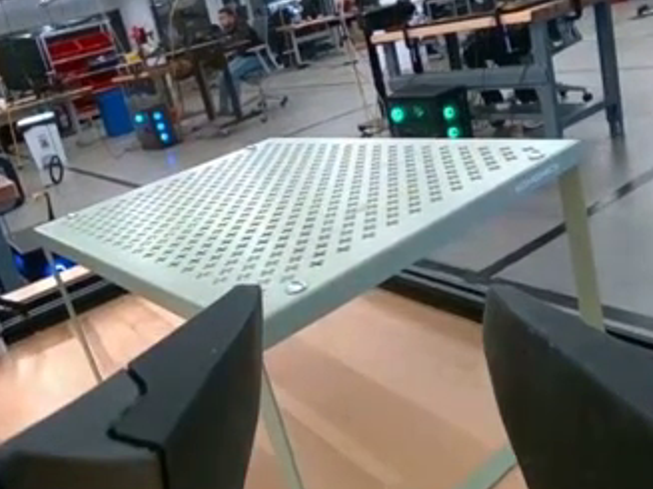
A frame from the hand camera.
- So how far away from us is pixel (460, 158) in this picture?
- 37.3 centimeters.
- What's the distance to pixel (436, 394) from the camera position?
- 43.7 centimeters.
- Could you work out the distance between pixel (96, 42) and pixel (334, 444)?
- 470.9 centimeters.
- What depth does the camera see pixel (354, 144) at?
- 47.1 centimeters.
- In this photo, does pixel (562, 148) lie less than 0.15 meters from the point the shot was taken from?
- No.
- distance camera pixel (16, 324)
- 69.4 centimeters.
